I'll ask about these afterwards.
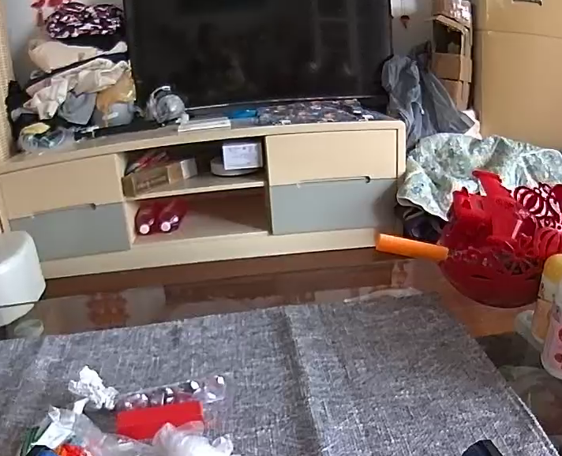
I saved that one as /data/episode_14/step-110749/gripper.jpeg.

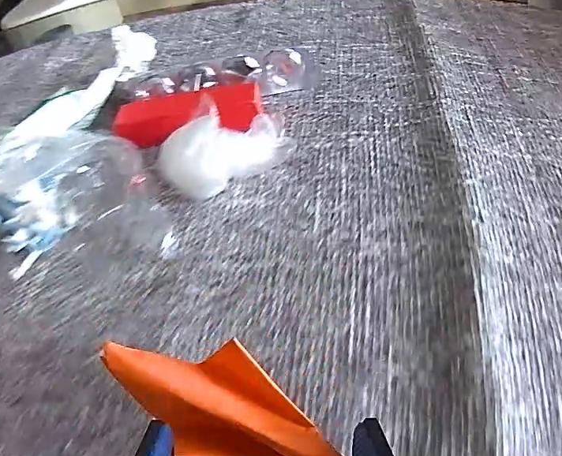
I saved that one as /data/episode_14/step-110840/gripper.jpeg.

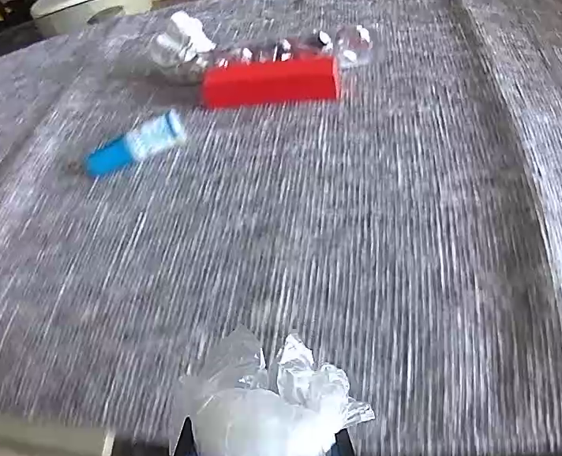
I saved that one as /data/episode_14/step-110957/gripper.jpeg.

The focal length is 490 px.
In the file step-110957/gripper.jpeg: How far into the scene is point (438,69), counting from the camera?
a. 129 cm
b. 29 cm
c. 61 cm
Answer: b.
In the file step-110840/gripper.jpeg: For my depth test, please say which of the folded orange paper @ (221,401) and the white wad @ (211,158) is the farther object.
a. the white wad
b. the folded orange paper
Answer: a.
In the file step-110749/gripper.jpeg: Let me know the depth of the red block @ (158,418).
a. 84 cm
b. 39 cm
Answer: b.
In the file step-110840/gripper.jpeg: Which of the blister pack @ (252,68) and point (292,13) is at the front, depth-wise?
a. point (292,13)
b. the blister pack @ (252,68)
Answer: b.
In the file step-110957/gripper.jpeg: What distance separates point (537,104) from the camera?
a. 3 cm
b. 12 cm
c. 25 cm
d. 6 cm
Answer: c.
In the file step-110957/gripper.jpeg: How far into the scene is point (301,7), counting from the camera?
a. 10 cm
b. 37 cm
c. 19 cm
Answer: b.
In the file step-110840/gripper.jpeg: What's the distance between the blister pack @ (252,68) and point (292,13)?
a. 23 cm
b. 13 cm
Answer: b.
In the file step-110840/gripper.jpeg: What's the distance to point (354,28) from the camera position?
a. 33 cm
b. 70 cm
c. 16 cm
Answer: a.
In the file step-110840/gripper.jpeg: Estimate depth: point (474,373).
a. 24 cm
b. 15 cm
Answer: b.
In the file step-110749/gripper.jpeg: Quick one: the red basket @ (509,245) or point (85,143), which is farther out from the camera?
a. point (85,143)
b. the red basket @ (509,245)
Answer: a.
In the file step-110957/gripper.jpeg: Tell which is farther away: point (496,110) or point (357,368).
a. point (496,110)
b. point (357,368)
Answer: a.
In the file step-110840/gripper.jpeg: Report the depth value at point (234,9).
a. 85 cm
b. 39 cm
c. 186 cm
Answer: b.
